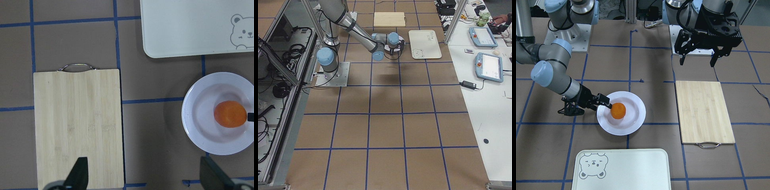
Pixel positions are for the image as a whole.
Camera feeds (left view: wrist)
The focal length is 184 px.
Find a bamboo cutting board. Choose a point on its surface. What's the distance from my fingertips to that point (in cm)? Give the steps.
Where the fingertips would meet: pixel (142, 161), depth: about 16.0 cm
Bamboo cutting board: pixel (77, 126), depth: about 51.8 cm
Ahead = object depth - fingertip depth = 51.8 - 16.0 = 35.8 cm
Right of the fingertips: about -15.4 cm
Down from the fingertips: about 3.0 cm
Distance = sqrt(ahead^2 + right^2 + down^2) = sqrt(35.8^2 + (-15.4)^2 + 3.0^2) = 39.1 cm
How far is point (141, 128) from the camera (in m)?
0.525
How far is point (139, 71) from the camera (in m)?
0.524
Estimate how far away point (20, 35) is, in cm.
52.5
